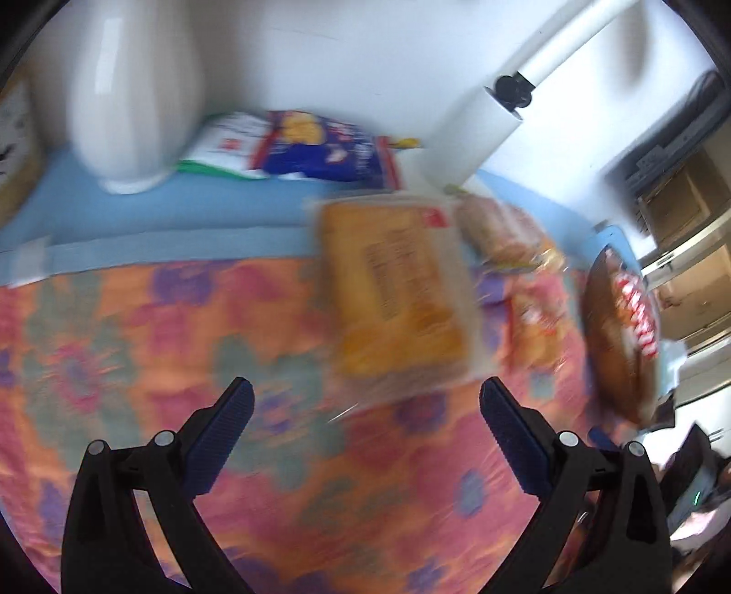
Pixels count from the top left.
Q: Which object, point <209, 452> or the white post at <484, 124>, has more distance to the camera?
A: white post at <484, 124>
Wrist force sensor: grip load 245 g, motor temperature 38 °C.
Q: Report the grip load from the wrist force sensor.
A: The grip load is 245 g.
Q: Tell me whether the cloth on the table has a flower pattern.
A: Yes, the cloth has a flower pattern.
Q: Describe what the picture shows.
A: Two dark gripper fingers reach over a table with a colourful floral cloth, where several packaged items lie near a white vase and a white post.
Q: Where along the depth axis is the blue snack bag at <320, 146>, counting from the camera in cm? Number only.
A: 17.3
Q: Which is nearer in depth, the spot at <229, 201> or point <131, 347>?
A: point <131, 347>
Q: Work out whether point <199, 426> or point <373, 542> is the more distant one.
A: point <373, 542>
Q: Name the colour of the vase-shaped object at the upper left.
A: White.
